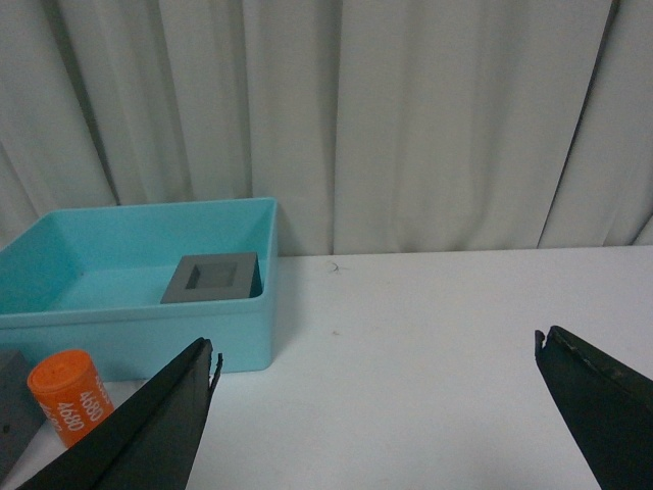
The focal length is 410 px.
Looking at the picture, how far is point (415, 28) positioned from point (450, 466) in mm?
445

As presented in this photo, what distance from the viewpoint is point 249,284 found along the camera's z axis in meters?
0.424

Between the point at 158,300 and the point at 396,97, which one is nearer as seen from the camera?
the point at 396,97

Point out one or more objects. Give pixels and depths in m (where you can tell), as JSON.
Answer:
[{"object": "cylinder", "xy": [65, 395], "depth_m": 0.318}, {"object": "box", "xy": [144, 306]}]

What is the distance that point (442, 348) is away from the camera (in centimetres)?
45.5

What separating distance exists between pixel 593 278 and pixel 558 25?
32.9cm

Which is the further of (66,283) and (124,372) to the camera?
(66,283)

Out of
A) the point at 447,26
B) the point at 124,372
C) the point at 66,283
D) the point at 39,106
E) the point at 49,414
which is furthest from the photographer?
the point at 66,283

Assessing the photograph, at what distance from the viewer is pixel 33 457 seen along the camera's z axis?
0.352 meters

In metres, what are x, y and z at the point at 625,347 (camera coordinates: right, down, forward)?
(0.334, 0.109, 0.450)

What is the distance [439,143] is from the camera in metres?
0.533

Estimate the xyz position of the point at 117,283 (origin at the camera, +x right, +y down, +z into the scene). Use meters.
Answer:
(-0.296, 0.047, 0.572)

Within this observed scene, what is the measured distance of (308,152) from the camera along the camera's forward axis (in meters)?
0.535

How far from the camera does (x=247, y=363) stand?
419 mm

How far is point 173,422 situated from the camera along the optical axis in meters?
0.079

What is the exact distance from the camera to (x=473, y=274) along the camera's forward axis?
574mm

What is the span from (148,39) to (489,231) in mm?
518

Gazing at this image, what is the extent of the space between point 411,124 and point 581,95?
202mm
